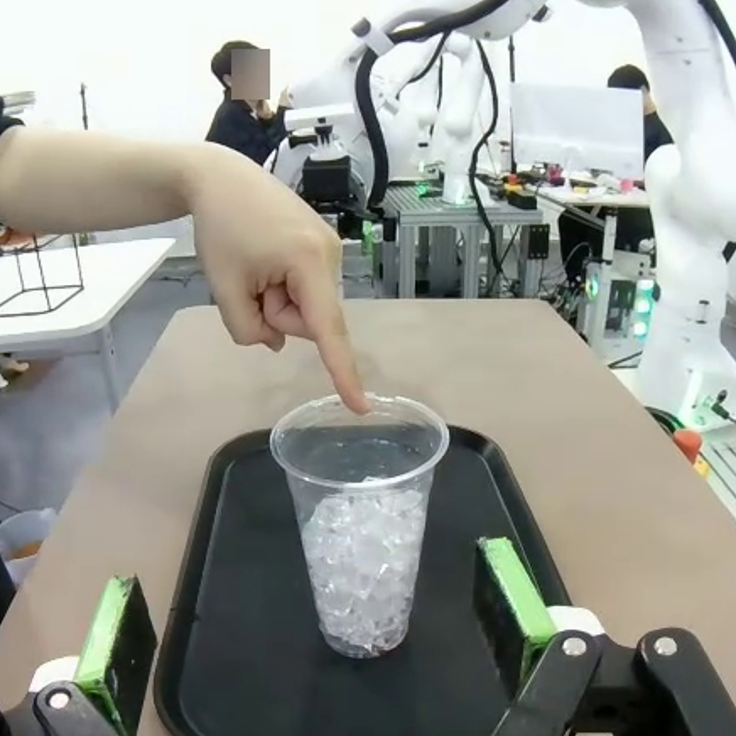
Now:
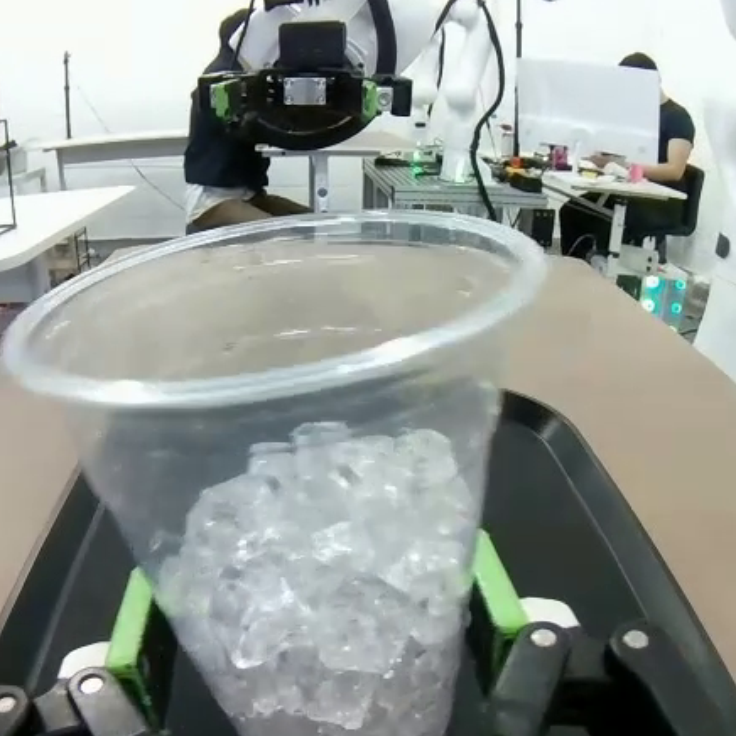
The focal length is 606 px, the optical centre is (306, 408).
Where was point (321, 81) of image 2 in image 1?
[335, 217]
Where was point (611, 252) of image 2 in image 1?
[605, 260]
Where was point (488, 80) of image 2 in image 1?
[483, 105]
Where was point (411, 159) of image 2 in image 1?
[415, 179]
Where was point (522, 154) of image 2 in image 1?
[519, 169]
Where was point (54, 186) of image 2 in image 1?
hidden
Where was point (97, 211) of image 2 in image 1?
[149, 270]
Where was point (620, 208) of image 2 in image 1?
[611, 218]
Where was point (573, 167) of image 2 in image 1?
[566, 182]
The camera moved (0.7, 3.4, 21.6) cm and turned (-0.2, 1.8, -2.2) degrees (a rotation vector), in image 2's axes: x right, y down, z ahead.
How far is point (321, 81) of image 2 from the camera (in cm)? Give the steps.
Same point in image 1: (335, 217)
Lens distortion: too large to triangulate
Depth by eye ≈ 38.9 cm
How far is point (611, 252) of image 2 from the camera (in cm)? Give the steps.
Same point in image 1: (605, 260)
Lens distortion: too large to triangulate
Depth by eye ≈ 227.2 cm
